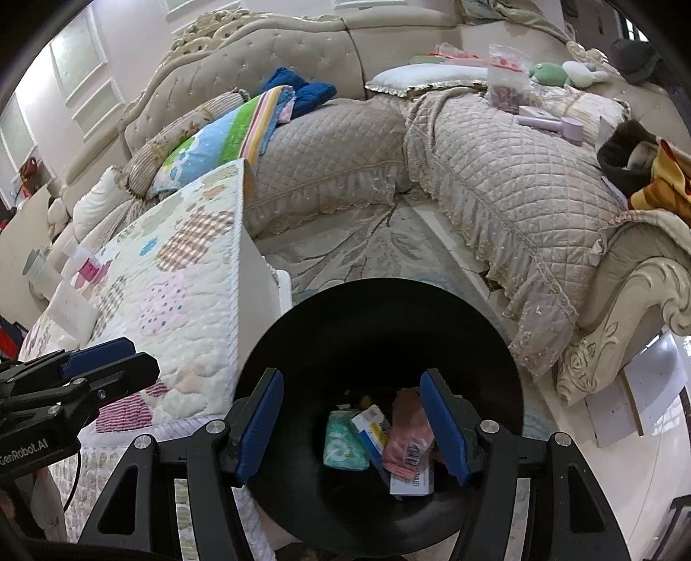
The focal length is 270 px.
**What is the depth value of the black bin at x=302, y=345 in centimeters? Roughly is fine. Answer in JSON.**
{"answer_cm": 22}

**distance the quilt-covered table at x=189, y=276 and the spot at x=393, y=130
Answer in centimeters. Roughly is fine. Answer in JSON.**
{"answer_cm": 93}

**how about the spot at x=448, y=262, is it farther than 140 centimeters from the camera
Answer in JSON.**
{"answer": false}

